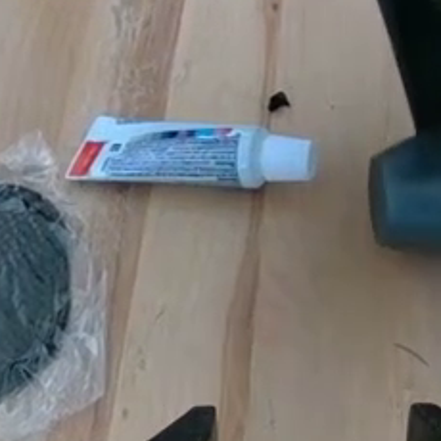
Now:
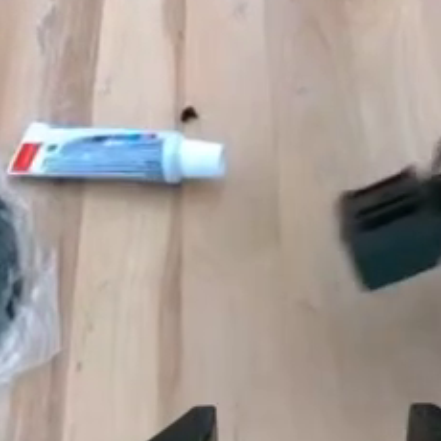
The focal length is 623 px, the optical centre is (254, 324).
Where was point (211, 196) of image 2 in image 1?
[296, 204]
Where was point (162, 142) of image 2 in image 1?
[237, 139]
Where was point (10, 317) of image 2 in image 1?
[51, 350]
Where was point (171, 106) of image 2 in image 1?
[259, 92]
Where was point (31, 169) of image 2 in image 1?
[91, 173]
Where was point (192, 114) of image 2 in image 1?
[283, 102]
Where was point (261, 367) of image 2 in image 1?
[347, 429]
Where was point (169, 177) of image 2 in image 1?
[246, 181]
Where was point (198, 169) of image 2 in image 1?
[282, 171]
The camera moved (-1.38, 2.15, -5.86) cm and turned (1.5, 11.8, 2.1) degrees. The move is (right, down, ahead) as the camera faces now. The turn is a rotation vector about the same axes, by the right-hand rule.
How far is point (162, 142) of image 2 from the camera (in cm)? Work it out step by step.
In image 1: (237, 139)
Lens distortion: small
Corrected for the turn = (237, 139) rotated by (-1.5, -11.8, -2.1) degrees = (100, 155)
Disparity in x = 100 - 162 = -62 px
Pixels from centre = 100 - 254 = -154 px
Depth = (focal length * move right - pixels from centre * move ahead) / disparity = (623 * (-1.38) - (-154) * (-5.86)) / (-62) = (-859.74 - 902.44) / (-62) = -1762.18 / (-62) = 28.4 cm
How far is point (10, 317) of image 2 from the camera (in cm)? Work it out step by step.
In image 1: (51, 350)
Lens distortion: small
Corrected for the turn = (51, 350) rotated by (-1.5, -11.8, -2.1) degrees = (-102, 380)
Disparity in x = -102 - 10 = -112 px
Pixels from centre = -102 - 254 = -356 px
Depth = (focal length * move right - pixels from centre * move ahead) / disparity = (623 * (-1.38) - (-356) * (-5.86)) / (-112) = (-859.74 - 2086.16) / (-112) = -2945.9 / (-112) = 26.3 cm
